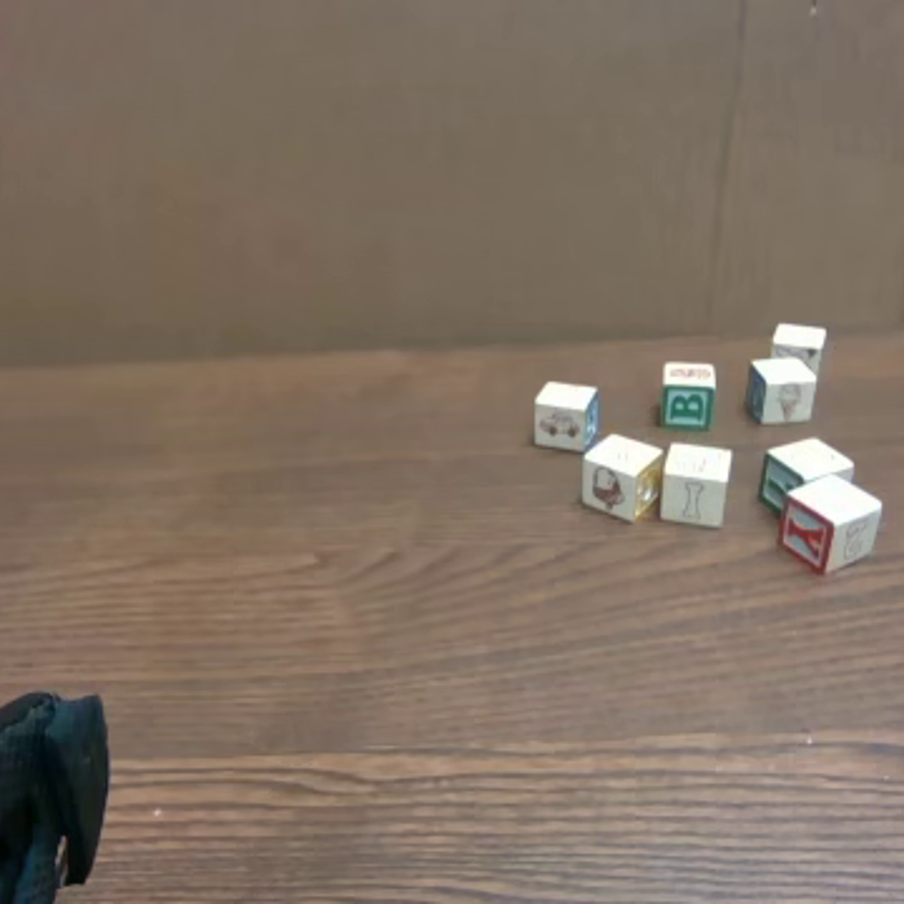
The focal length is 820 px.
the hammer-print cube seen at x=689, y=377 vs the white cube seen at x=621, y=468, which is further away hammer-print cube
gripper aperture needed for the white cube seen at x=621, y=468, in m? 0.039
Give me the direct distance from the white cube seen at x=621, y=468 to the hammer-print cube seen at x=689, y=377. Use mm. 107
